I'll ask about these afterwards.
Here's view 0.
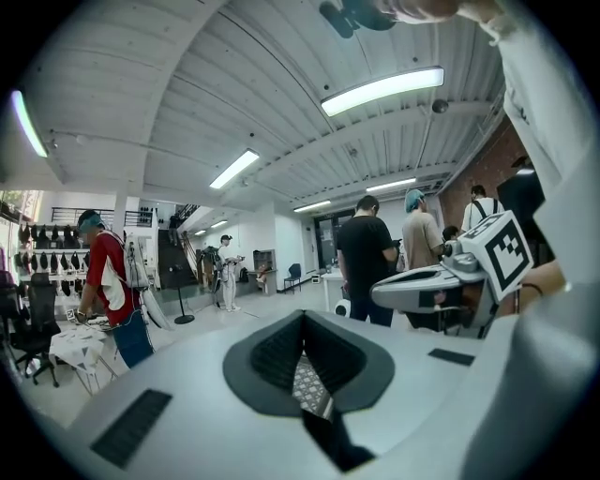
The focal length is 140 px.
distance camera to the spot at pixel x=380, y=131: 168 centimetres.
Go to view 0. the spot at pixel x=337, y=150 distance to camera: 219 centimetres.
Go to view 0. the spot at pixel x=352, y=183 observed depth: 350 centimetres.
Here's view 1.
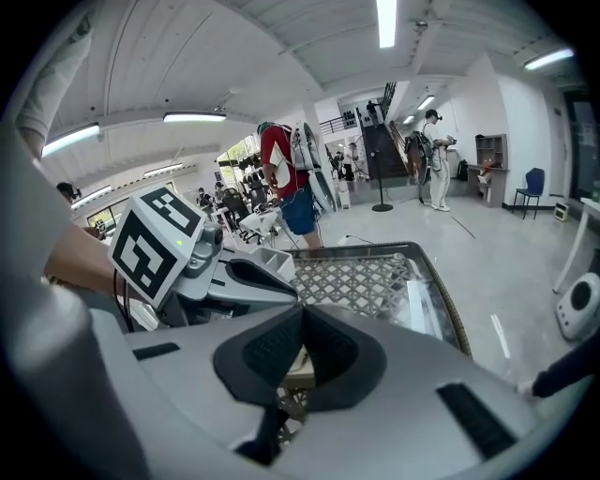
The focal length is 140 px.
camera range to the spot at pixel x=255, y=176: 337 centimetres.
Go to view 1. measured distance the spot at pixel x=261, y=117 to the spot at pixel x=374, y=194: 360 centimetres.
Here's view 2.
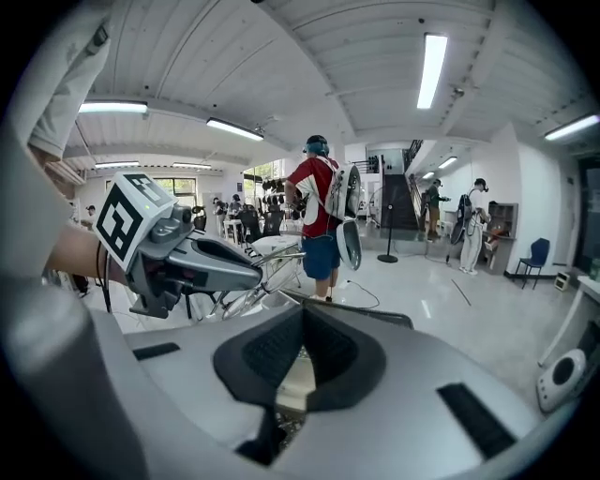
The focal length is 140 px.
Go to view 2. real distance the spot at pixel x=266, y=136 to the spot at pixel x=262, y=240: 285 centimetres.
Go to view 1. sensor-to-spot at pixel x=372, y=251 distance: 43 centimetres.
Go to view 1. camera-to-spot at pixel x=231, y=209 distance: 273 centimetres.
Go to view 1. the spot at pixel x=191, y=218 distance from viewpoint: 11 centimetres.
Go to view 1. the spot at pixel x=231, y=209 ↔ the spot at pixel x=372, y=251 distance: 298 centimetres.
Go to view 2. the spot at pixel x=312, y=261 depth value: 116 centimetres.
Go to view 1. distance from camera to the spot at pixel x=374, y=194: 306 centimetres.
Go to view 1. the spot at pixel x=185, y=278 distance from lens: 9 centimetres.
